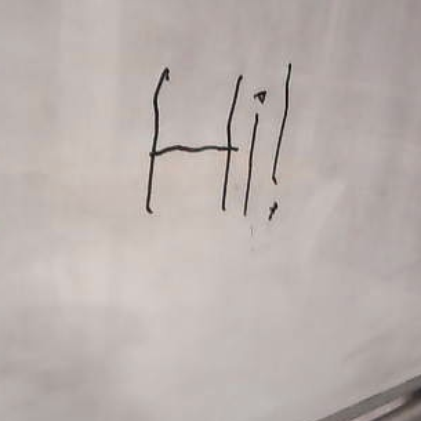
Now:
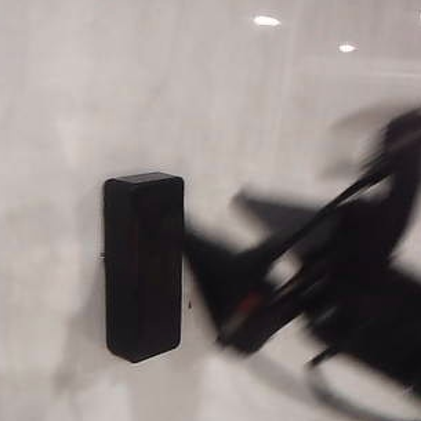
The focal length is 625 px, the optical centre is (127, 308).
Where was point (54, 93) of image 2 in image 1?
out of view
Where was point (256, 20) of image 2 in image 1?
out of view
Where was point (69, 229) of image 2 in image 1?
[116, 139]
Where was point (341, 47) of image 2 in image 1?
out of view
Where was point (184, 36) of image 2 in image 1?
out of view
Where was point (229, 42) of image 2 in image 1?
out of view
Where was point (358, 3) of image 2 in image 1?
out of view
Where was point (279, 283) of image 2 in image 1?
moved
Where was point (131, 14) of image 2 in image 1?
out of view
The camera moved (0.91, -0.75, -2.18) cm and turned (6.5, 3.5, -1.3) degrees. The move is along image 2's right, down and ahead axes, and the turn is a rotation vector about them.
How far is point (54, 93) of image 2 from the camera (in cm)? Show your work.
In image 1: out of view, so can't triangulate
Depth by eye: about 36.8 cm
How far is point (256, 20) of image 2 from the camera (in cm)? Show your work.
In image 1: out of view, so can't triangulate
Depth by eye: about 45.3 cm
